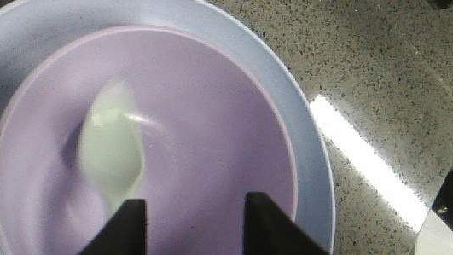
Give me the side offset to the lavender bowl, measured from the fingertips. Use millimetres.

13 mm to the right

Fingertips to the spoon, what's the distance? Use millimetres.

About 114 mm

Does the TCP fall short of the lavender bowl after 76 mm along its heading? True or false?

True

